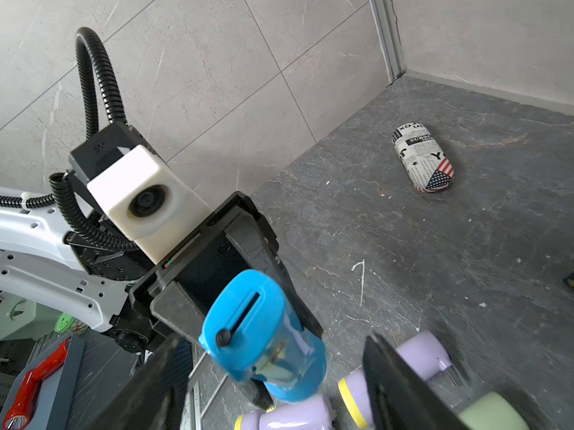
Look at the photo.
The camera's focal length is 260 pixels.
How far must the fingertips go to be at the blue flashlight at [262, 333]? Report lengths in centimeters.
0.8 cm
